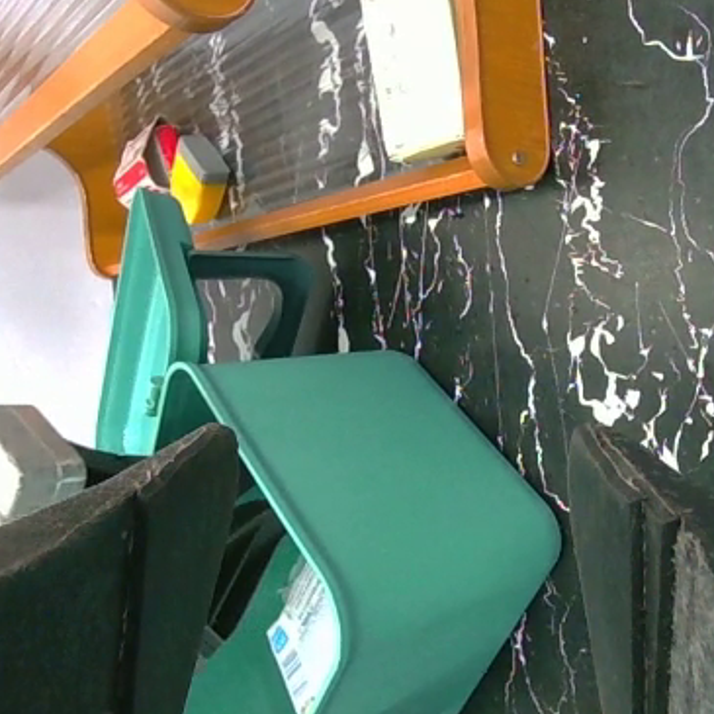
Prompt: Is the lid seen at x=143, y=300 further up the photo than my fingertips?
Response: Yes.

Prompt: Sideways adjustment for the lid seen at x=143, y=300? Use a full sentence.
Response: Compared with the fingertips, the lid seen at x=143, y=300 sits off to the side by 0.181m left.

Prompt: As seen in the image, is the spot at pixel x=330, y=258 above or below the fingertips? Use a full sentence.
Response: The spot at pixel x=330, y=258 appears above the fingertips in the image.

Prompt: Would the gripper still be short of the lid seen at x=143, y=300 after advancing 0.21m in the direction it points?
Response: yes

